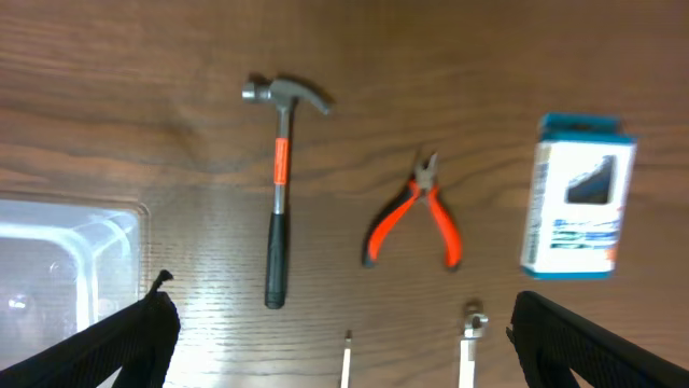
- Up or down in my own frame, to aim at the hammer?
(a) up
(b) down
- (a)
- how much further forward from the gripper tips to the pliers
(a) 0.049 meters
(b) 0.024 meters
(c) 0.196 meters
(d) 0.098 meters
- (c)
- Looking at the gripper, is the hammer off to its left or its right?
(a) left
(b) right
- (a)
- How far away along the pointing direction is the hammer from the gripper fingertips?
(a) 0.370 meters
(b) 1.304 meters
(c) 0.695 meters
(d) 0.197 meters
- (d)
